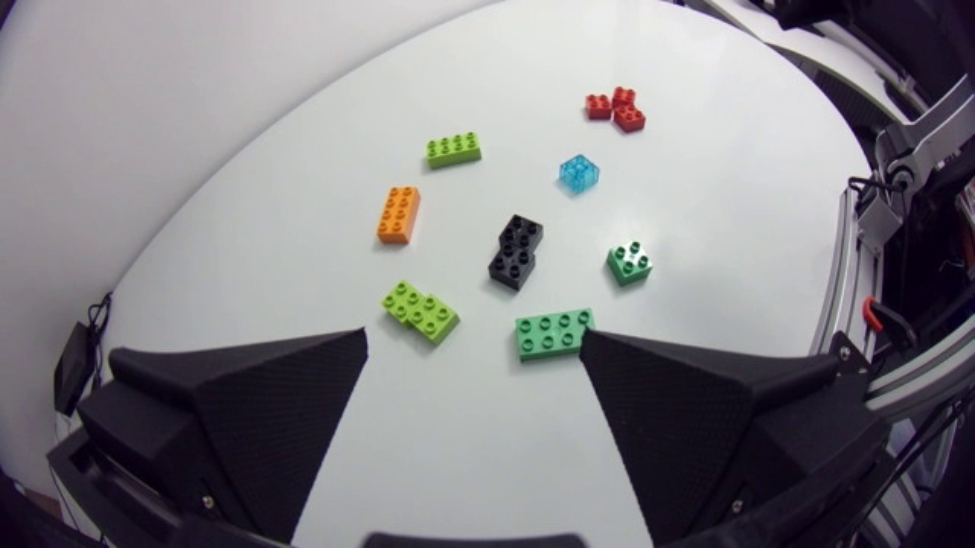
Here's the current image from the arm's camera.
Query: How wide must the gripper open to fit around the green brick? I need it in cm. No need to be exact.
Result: It's about 3 cm across.
